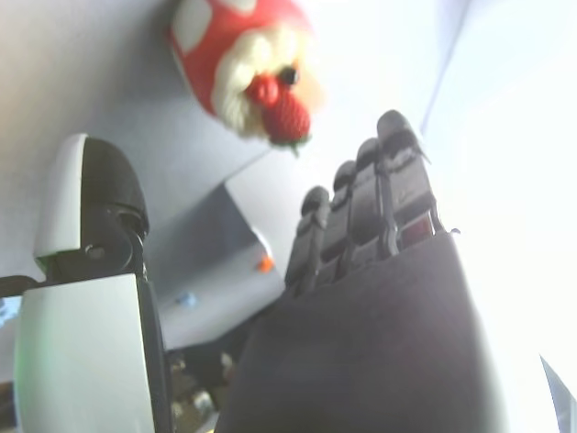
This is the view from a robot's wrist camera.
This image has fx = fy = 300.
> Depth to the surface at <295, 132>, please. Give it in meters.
Close to 0.142 m.
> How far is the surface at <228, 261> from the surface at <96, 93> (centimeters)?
Estimated: 29.3 cm.
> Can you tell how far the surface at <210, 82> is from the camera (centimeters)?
Maybe 13.2 cm.
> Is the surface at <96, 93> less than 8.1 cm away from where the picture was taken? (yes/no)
No.
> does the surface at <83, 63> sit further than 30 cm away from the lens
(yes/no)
No.
